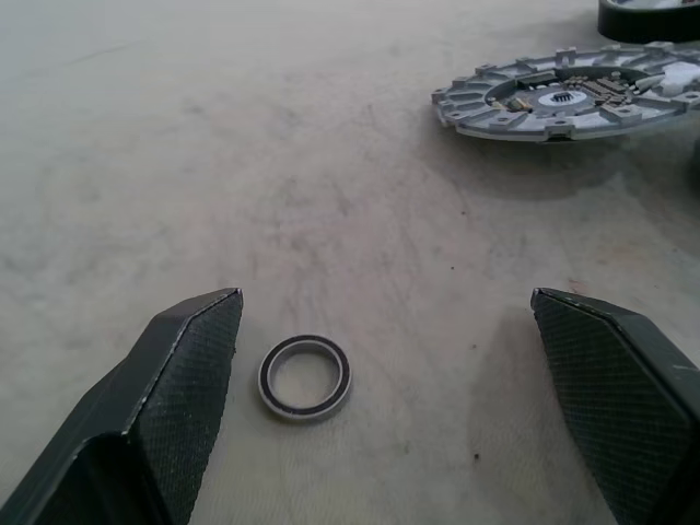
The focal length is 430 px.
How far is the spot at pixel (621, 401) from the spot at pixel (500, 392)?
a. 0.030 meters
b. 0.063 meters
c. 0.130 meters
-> a
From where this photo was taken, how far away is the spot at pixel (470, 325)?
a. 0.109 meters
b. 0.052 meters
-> a
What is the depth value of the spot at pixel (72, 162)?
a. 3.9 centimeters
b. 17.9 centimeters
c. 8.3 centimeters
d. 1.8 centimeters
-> b
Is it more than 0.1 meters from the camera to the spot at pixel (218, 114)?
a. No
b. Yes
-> b
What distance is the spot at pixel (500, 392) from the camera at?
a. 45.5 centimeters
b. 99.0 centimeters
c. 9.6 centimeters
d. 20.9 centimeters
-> c
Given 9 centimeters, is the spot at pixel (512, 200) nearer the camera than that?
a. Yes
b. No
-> b
